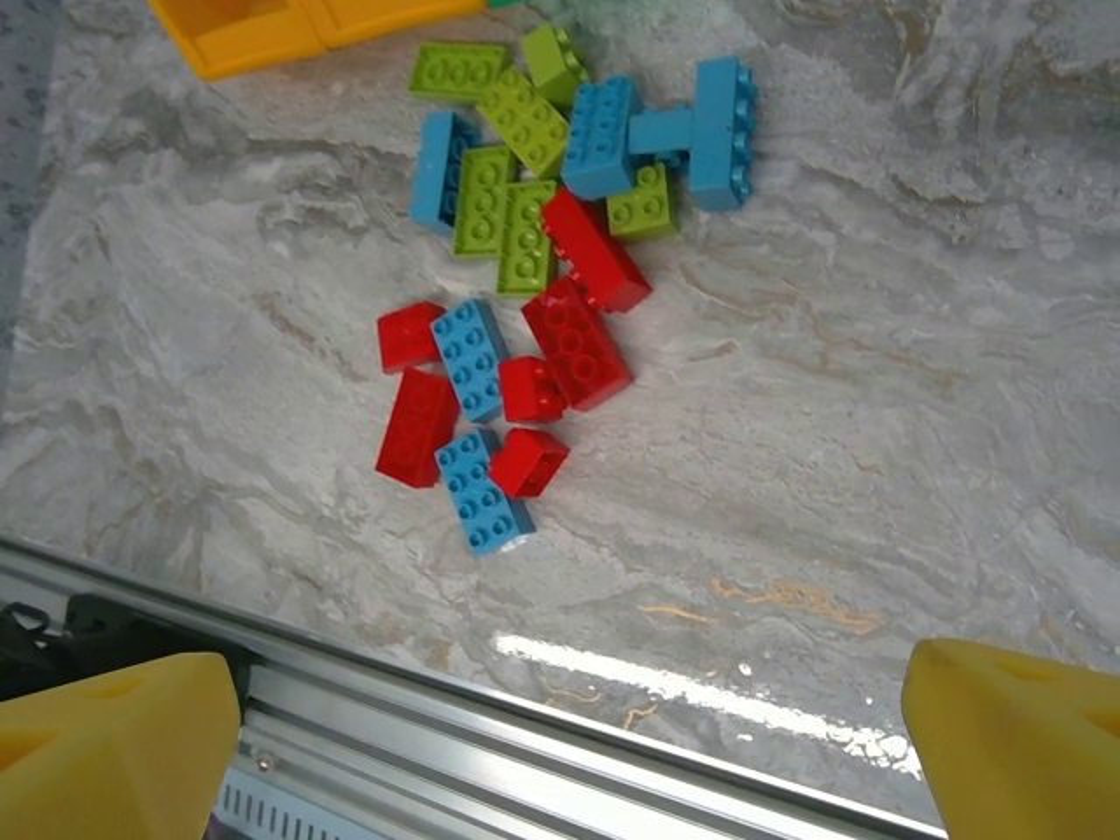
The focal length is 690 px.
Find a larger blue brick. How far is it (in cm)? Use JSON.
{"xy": [597, 170], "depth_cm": 33.2}
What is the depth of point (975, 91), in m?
0.299
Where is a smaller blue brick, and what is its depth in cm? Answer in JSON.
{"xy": [496, 520], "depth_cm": 36.2}
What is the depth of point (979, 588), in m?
0.286
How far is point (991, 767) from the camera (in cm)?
7.7
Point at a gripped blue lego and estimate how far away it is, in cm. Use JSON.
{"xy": [721, 156], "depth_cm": 31.4}
